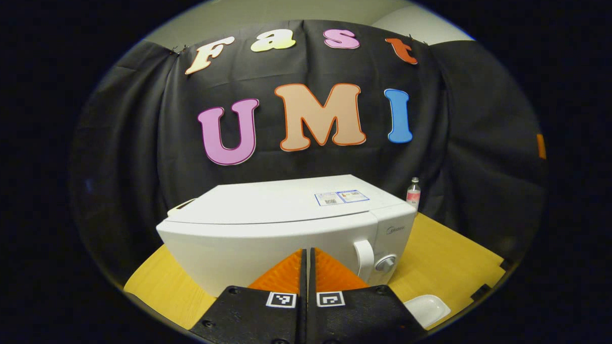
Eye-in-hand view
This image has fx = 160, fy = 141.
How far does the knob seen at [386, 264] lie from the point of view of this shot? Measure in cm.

about 19.2 cm

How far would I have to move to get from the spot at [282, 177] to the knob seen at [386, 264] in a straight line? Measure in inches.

about 20.3 in

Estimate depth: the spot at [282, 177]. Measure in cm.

about 63.5 cm

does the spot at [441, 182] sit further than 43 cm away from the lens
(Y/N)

Y

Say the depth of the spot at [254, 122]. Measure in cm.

about 60.2 cm

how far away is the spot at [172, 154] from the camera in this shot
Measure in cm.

about 59.2 cm

